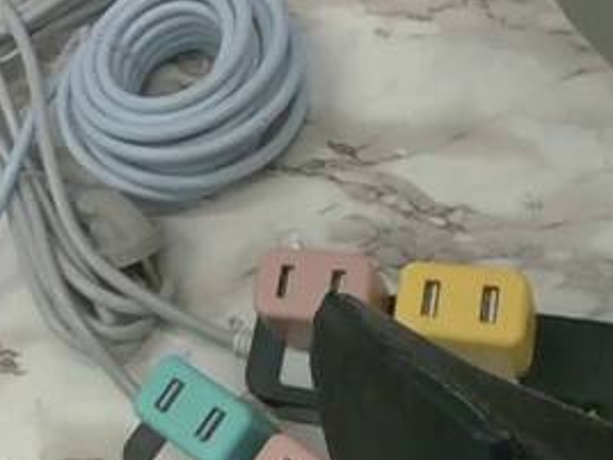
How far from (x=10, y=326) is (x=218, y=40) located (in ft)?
0.554

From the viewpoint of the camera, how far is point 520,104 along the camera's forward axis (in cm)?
45.0

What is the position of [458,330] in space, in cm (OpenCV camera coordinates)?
(4.6, 3.2, 34.0)

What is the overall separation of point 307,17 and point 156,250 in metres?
0.141

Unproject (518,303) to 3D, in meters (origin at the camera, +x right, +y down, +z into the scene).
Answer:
(0.064, 0.023, 0.340)

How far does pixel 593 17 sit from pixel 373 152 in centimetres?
11.0

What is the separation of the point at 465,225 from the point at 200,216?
116 mm

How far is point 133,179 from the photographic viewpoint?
0.440 meters

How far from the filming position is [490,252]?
0.428 metres

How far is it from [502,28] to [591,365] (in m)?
0.164

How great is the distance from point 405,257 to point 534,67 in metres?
0.099

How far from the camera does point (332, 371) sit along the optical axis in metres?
0.142

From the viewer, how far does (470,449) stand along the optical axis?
3.85 inches

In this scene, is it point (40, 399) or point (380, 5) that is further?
point (380, 5)

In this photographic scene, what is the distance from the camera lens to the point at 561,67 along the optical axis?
0.452 meters

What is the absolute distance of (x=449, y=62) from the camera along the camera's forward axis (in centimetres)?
46.5

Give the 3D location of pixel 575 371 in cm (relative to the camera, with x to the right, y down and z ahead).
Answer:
(8.8, 4.8, 37.2)

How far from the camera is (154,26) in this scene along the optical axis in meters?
0.460

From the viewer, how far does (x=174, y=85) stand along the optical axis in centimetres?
48.0

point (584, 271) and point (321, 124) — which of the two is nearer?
point (584, 271)

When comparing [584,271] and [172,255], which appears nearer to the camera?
[584,271]
